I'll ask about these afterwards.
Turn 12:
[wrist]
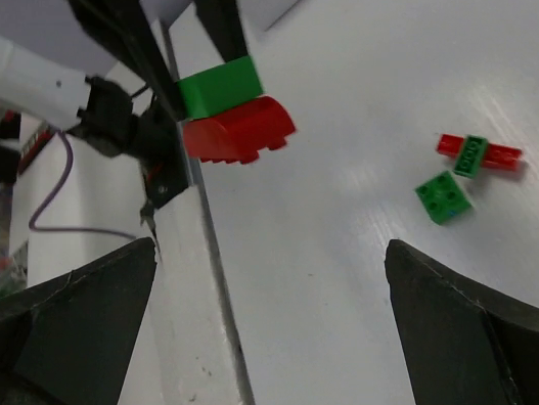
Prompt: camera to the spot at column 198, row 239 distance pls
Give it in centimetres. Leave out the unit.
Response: 52.0

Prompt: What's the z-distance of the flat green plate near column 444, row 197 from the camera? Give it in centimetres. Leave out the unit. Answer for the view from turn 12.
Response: 31.8

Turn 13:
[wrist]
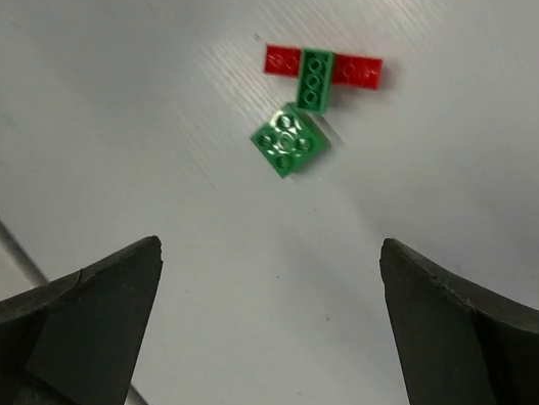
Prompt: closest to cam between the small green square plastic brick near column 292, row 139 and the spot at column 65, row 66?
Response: small green square plastic brick near column 292, row 139

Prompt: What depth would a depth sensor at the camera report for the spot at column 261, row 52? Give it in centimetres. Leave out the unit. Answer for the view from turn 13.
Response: 24.0

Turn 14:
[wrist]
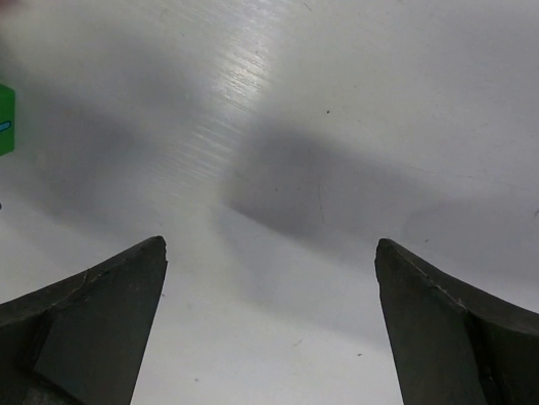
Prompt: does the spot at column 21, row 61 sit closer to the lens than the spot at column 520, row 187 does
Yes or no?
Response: no

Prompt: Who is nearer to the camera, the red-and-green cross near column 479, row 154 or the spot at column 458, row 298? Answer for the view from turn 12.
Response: spot at column 458, row 298

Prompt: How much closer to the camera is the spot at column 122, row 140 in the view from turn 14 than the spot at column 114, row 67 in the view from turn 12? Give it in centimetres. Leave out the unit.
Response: 65.1

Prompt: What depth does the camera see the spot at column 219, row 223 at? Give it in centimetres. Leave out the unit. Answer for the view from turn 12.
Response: 51.0

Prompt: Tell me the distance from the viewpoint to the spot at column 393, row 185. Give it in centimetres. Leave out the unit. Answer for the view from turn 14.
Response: 14.9

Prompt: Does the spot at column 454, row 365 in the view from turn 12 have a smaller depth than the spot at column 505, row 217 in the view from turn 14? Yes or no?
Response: yes

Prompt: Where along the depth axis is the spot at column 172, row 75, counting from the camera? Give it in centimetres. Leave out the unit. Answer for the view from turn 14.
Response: 15.1

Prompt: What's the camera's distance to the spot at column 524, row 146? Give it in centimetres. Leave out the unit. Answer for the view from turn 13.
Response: 20.2

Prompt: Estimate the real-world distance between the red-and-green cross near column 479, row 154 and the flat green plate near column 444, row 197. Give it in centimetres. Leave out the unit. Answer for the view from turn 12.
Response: 4.2

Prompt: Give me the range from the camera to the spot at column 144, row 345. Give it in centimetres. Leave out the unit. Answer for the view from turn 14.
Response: 13.3

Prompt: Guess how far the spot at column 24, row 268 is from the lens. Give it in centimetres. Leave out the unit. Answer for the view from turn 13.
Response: 36.5

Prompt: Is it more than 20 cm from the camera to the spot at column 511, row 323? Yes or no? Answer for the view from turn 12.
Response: no

